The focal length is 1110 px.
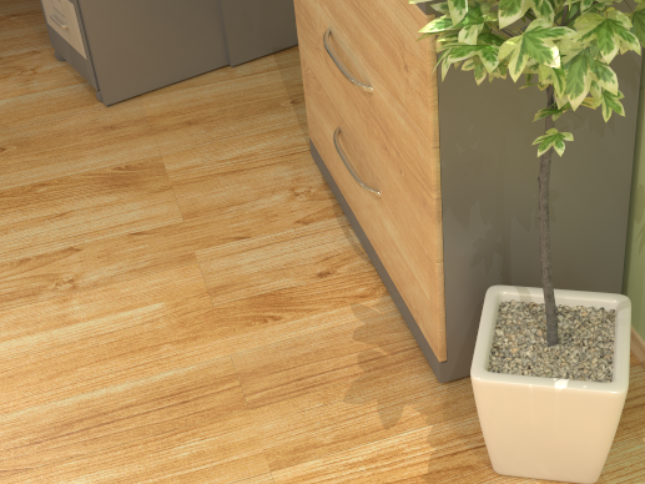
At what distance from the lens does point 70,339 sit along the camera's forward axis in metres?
2.84

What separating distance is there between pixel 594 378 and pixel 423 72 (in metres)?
0.68

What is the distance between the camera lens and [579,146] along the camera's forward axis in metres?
2.30

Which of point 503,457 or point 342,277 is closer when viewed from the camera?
point 503,457

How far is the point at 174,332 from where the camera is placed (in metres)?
2.83

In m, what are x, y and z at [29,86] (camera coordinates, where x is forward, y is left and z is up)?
(4.02, 1.05, 0.55)

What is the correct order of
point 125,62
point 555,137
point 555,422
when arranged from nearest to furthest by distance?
point 555,137 → point 555,422 → point 125,62

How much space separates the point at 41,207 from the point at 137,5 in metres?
0.80

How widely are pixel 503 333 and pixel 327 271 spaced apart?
809mm

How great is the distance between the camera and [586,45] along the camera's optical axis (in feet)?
5.58

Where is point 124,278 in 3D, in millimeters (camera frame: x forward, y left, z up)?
(3033, 537, -100)

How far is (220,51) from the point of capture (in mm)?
3966

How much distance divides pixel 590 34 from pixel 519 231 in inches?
31.5

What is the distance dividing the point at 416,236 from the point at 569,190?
354 millimetres

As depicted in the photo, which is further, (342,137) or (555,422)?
(342,137)

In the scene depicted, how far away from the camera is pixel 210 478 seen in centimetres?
241

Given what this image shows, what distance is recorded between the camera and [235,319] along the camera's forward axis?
284 cm

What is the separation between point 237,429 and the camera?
8.28ft

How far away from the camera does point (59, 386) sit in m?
2.70

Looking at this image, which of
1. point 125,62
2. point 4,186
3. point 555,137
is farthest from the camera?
point 125,62

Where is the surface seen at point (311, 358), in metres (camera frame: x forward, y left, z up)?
(2.70, 0.03, -0.28)

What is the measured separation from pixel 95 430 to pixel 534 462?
1005 millimetres

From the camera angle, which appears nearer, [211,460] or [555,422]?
[555,422]
